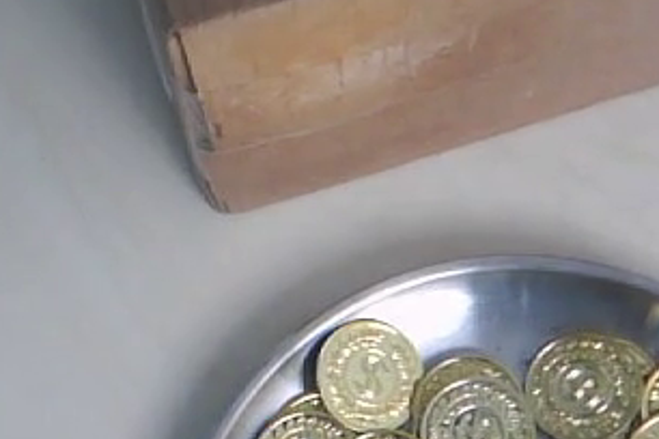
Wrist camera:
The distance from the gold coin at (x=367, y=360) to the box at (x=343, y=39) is 3.9 inches.
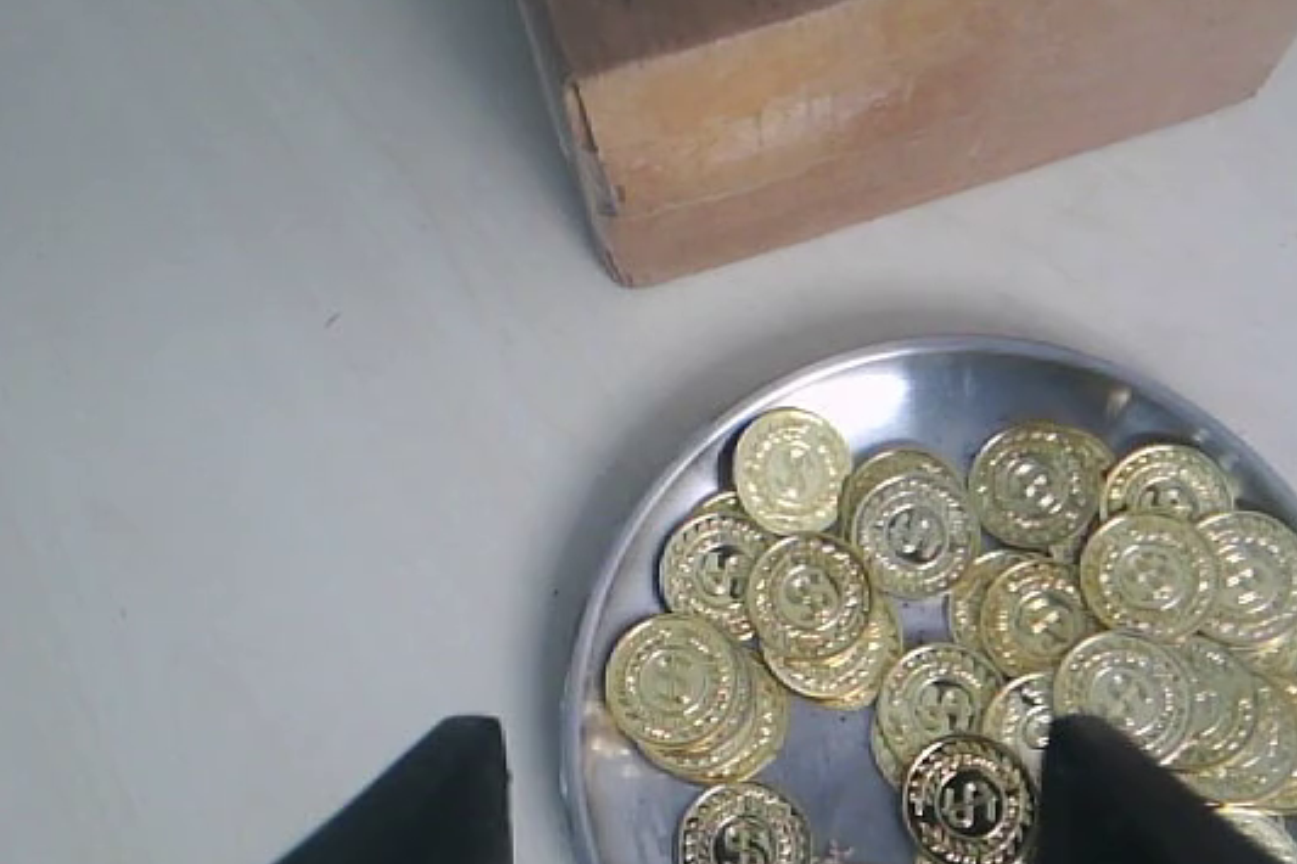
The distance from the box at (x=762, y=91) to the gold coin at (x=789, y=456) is 3.9 inches.
